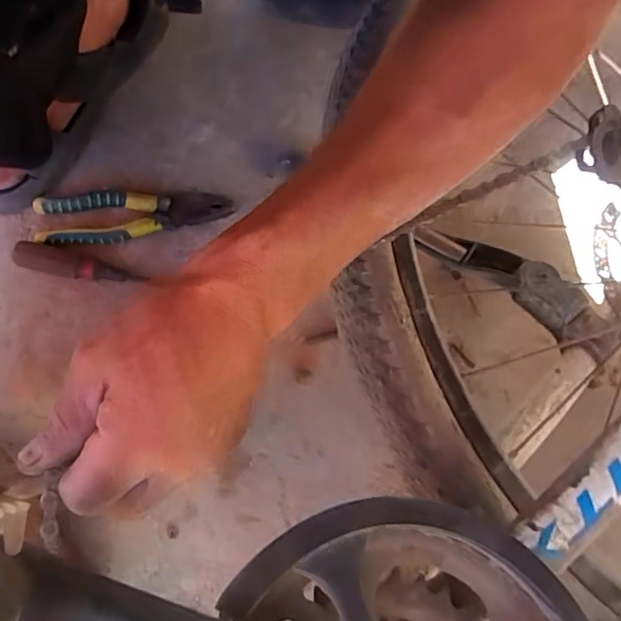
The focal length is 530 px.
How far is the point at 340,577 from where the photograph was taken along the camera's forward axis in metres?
0.220

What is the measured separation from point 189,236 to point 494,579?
38.5 cm

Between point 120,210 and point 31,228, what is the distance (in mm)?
93

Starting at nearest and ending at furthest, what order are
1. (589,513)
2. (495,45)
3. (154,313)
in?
(154,313) → (495,45) → (589,513)

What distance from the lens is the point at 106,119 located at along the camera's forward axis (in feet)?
1.723

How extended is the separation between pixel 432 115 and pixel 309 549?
0.634ft

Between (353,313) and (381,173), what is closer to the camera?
(381,173)

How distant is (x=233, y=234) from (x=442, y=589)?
18.6 cm

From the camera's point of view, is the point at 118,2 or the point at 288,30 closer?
the point at 118,2

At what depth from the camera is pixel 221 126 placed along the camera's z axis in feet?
1.792

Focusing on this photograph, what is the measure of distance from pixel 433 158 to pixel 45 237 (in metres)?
0.389

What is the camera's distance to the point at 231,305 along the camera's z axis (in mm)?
234

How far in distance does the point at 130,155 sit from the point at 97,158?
33 millimetres

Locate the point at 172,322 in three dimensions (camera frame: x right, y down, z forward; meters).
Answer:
(-0.059, 0.005, 0.222)

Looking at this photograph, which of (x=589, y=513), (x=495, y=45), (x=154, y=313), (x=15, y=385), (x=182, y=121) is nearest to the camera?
(x=154, y=313)

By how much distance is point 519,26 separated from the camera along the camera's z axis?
24.8 centimetres

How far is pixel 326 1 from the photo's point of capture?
0.534 m

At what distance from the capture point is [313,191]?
24.2 centimetres

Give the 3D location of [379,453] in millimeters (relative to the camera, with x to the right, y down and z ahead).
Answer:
(59, 128, 504)

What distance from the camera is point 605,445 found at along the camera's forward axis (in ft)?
0.995

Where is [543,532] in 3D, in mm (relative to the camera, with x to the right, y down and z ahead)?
(107, 105, 279)

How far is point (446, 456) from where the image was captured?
0.305m

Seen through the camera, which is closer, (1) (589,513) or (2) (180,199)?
(1) (589,513)
